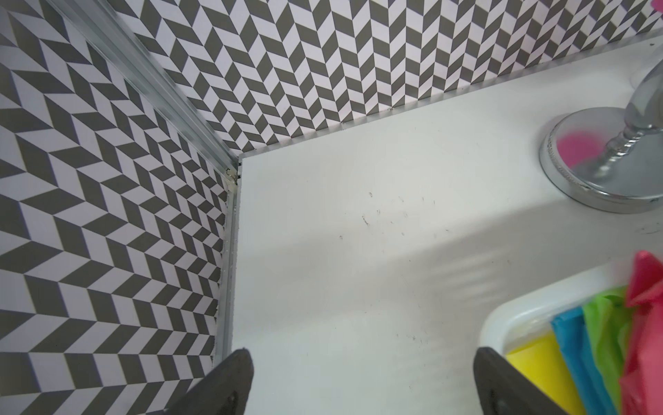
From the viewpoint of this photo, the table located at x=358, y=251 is 325 millimeters away.
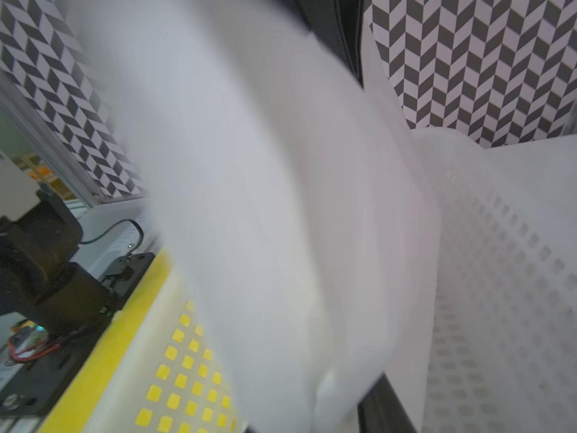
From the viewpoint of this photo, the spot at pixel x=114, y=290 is 330 millimeters away.
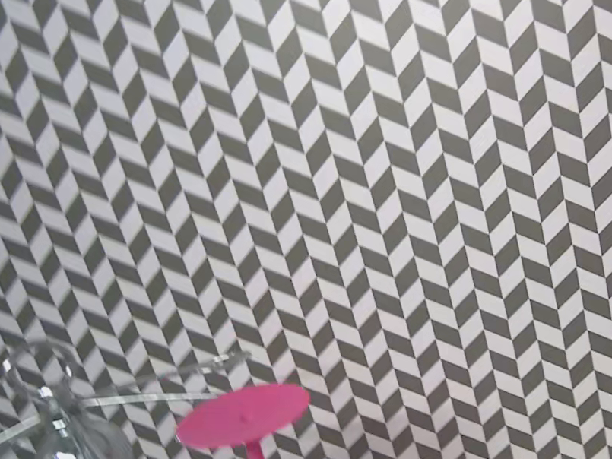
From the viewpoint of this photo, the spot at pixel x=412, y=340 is 488 millimeters away.
